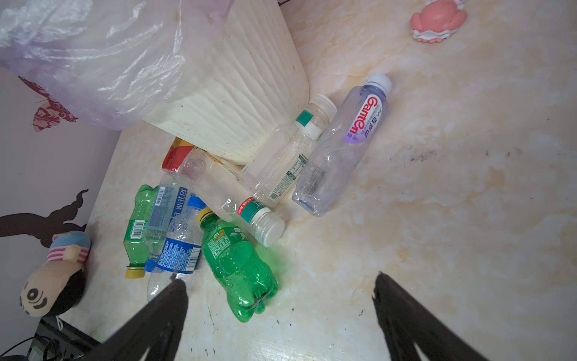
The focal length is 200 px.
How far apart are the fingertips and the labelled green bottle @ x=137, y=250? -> 39.2 cm
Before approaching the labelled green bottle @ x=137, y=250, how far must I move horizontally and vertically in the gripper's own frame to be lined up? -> 26.8 cm left, 19.5 cm down
